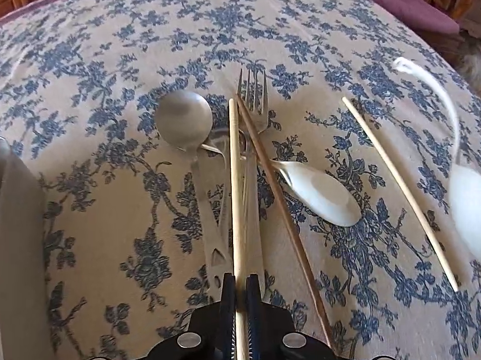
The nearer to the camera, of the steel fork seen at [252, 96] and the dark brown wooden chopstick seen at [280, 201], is the dark brown wooden chopstick.
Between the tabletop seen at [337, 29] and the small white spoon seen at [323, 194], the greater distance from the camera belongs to the tabletop.
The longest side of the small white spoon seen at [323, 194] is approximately 6.4 cm.
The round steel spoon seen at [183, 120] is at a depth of 20.6 cm.
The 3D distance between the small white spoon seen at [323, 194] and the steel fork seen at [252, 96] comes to 12.0 cm.
